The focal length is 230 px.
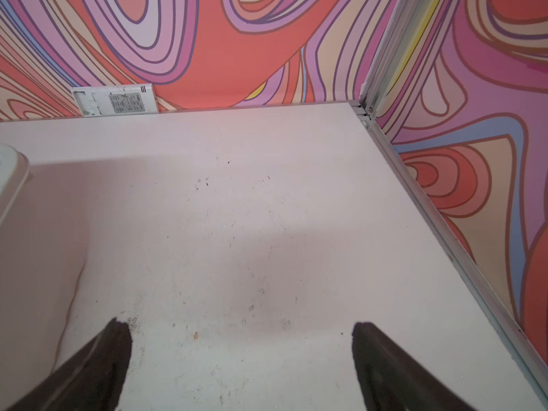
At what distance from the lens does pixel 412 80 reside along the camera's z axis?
1.483 ft

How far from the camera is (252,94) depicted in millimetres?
494

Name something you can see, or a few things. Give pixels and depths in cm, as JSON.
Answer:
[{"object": "box", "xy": [12, 167], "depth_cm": 14.6}]

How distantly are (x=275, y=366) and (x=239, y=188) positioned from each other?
217 millimetres

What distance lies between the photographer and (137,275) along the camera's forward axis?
0.835 feet

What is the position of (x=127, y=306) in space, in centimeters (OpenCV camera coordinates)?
(-16.2, 10.4, 23.5)

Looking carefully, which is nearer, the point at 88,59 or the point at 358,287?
the point at 358,287

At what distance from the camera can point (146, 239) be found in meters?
0.282

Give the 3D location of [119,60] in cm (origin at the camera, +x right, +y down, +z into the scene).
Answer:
(-28.5, -24.8, 38.9)

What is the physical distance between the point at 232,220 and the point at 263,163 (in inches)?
4.66

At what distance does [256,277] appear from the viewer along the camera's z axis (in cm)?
27.3

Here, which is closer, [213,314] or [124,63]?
[213,314]

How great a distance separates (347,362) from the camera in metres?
0.237

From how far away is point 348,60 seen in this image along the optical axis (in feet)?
1.602

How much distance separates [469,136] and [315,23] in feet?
0.989

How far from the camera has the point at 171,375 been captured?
0.680ft

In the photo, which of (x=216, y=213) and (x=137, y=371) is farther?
(x=216, y=213)

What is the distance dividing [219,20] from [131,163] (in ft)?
0.902
